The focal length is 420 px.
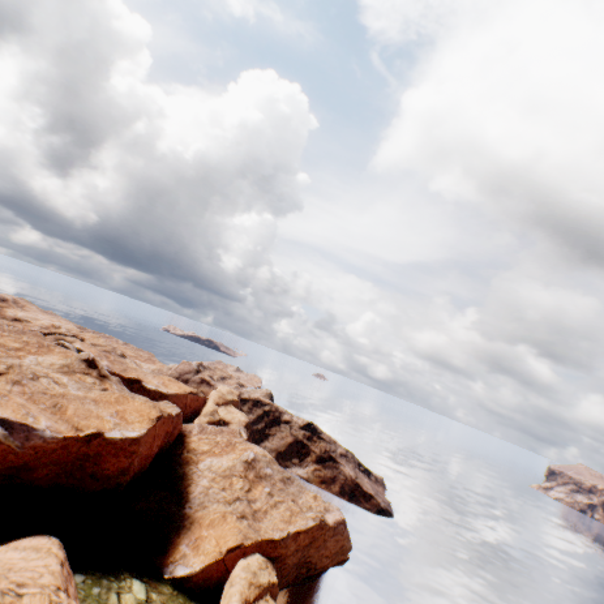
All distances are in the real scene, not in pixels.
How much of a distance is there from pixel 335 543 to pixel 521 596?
1620 inches

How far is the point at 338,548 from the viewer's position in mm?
50492

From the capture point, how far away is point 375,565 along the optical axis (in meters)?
61.3

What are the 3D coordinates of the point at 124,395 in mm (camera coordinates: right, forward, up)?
(-21161, 48227, -10993)

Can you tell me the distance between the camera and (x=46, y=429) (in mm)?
33183

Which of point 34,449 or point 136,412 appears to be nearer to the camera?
point 34,449

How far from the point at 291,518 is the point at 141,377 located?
40247 millimetres

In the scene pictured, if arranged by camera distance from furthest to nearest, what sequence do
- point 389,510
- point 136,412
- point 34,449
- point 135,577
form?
point 389,510 > point 136,412 > point 135,577 > point 34,449

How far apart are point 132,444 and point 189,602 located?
13873mm

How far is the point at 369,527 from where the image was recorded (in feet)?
242

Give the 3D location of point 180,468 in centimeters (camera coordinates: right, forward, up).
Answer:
(-1630, 5520, -2171)

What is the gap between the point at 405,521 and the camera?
84.4 metres

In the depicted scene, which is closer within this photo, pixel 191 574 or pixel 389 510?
pixel 191 574

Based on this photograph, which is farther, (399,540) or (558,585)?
(558,585)

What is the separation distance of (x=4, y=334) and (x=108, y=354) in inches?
871

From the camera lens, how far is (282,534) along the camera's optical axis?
4421 centimetres

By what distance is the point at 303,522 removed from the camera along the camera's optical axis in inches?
1872

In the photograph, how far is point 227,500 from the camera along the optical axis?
49426 mm

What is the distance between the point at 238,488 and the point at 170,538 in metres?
11.7

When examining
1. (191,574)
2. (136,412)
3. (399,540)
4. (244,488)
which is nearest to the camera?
(191,574)

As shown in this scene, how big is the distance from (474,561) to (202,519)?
56506 mm

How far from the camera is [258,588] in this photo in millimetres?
37451

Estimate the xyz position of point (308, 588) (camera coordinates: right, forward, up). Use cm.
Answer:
(21, 4890, -3133)
